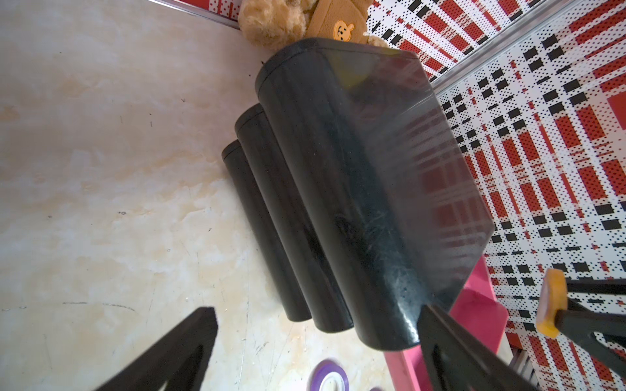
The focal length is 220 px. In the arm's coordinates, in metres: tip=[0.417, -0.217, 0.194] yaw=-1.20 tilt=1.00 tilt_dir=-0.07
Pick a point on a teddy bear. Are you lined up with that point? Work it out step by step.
Teddy bear: pixel (275, 22)
Spot straight below the gripper: (221, 301)
Error right in the image ≈ -0.001 m
Error up in the image ≈ 0.306 m
Image right, in the arm's axes = (cos(yaw), sin(yaw)) = (cos(-1.20), sin(-1.20)) = (0.362, -0.932)
Image up, in the arm's axes = (-sin(yaw), cos(yaw)) = (0.932, 0.362)
Move = error right · image right + error up · image up = -0.001 · (0.362, -0.932) + 0.306 · (0.932, 0.362) = (0.285, 0.112) m
Target = tip + move = (0.417, -0.217) + (0.285, 0.112) = (0.702, -0.105) m
Distance to move = √(0.285² + 0.112²) = 0.306 m
Lined up (within 0.02 m)? 0.306 ≥ 0.02, so no
